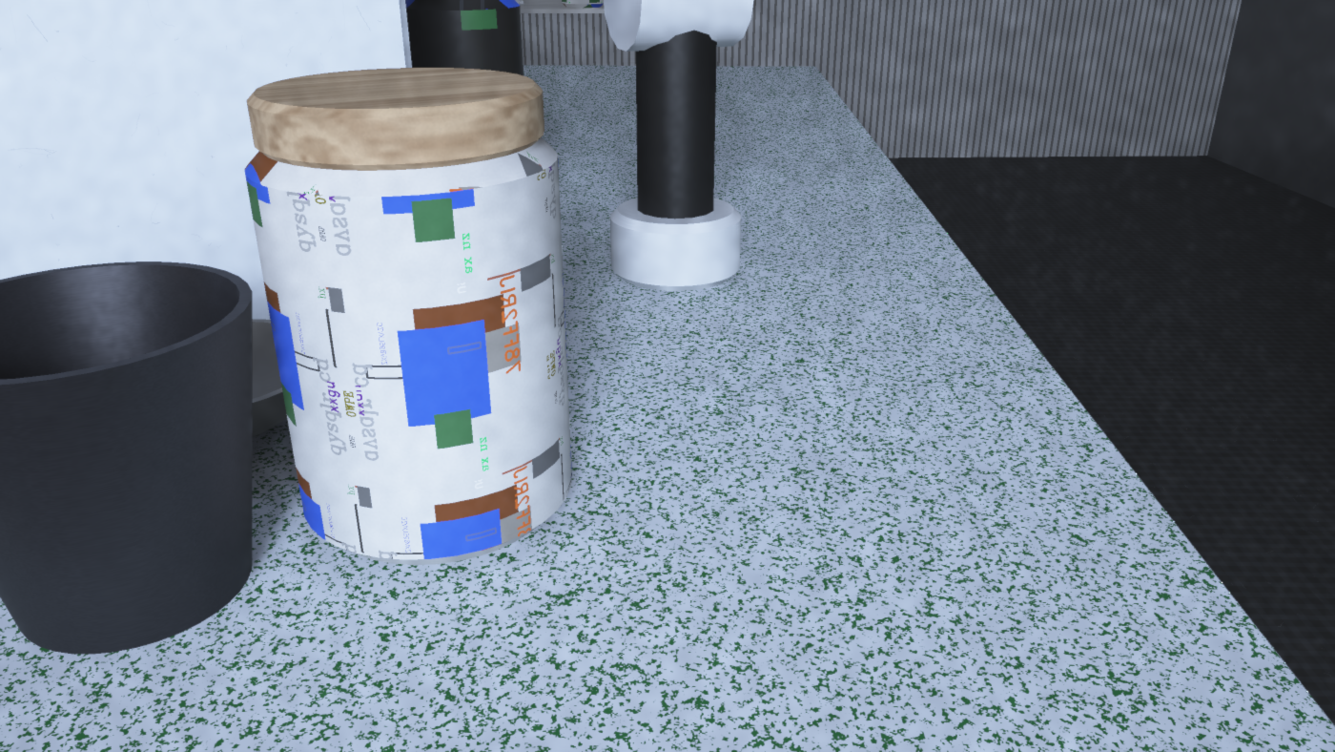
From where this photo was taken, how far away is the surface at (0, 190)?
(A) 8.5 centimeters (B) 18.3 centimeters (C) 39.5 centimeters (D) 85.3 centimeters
(C)
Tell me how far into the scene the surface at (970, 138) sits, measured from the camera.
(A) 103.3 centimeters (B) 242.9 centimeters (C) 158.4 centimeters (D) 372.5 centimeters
(D)
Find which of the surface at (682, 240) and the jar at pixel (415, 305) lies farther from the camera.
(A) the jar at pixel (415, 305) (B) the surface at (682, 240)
(B)
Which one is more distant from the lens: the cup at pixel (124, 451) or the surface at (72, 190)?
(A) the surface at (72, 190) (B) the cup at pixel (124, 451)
(A)
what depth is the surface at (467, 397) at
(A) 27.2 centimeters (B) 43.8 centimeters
(A)
